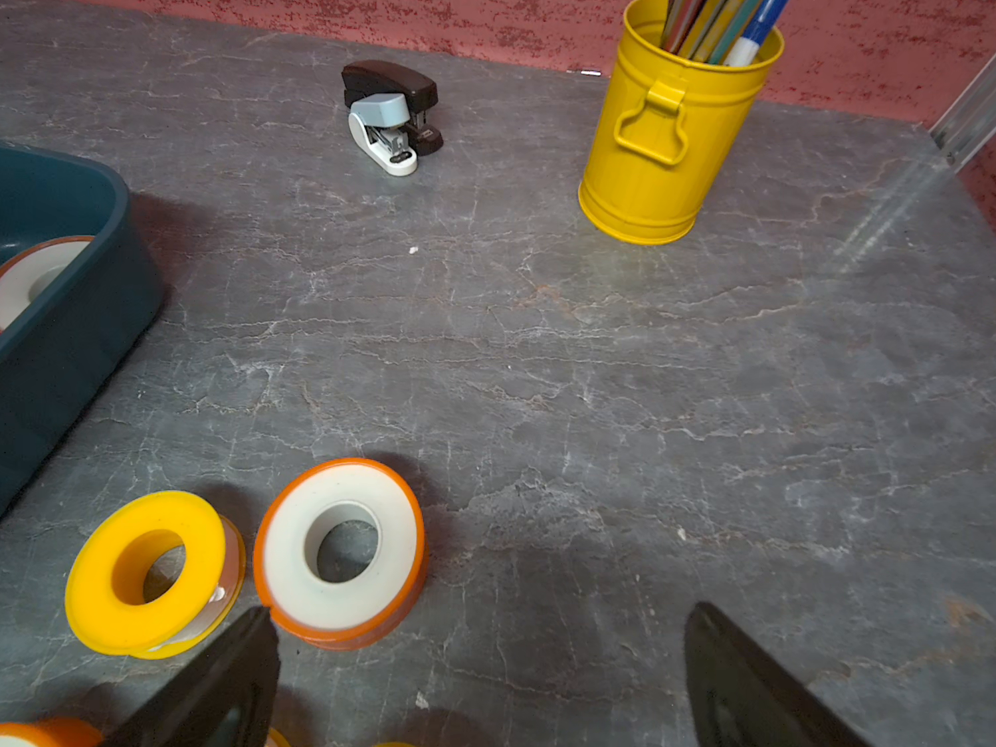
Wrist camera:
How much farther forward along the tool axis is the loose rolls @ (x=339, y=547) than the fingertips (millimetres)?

Looks like 93 mm.

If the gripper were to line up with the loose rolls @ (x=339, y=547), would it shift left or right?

I'd say left.

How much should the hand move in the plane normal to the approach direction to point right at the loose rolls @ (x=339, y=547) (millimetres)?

It's 65 mm to the left and 74 mm down in the gripper's frame.

